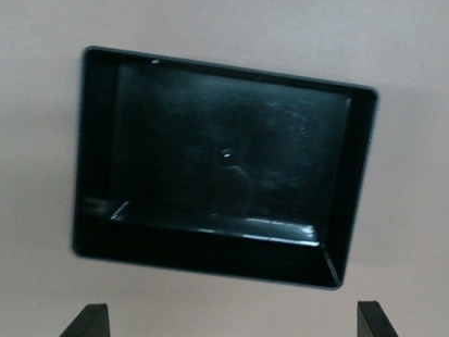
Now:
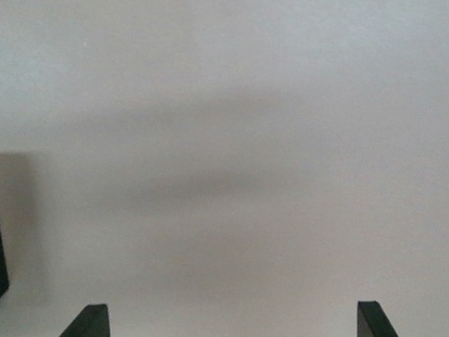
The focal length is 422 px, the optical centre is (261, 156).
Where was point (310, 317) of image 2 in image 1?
[200, 325]
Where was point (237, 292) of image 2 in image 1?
[125, 291]
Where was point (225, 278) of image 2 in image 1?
[114, 275]
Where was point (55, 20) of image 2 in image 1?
out of view
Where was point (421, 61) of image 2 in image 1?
[336, 71]
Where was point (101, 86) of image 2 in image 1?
out of view
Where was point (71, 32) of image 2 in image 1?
out of view
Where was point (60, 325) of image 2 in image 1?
out of view
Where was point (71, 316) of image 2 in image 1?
out of view
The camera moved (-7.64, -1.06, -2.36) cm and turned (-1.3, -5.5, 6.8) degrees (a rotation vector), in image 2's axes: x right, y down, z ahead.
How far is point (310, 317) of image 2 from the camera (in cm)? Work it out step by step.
Same point in image 1: (200, 325)
Lens distortion: small
Corrected for the turn = (200, 325) rotated by (1.3, 5.5, -6.8) degrees = (261, 316)
Parallax in x = 261 - 310 = -49 px
Pixels from centre = 261 - 261 = 0 px
Depth = (focal length · move right - pixels from centre · move ahead) / parallax = (422 · (-7.64) - 0 · (-2.36)) / (-49) = (-3224.08 - 0) / (-49) = -3224.08 / (-49) = 65.8 cm
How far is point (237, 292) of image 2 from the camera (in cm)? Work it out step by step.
Same point in image 1: (125, 291)
Lens distortion: small
Corrected for the turn = (125, 291) rotated by (1.3, 5.5, -6.8) degrees = (185, 290)
Parallax in x = 185 - 237 = -52 px
Pixels from centre = 185 - 261 = -76 px
Depth = (focal length · move right - pixels from centre · move ahead) / parallax = (422 · (-7.64) - (-76) · (-2.36)) / (-52) = (-3224.08 - 179.36) / (-52) = -3403.44 / (-52) = 65.5 cm
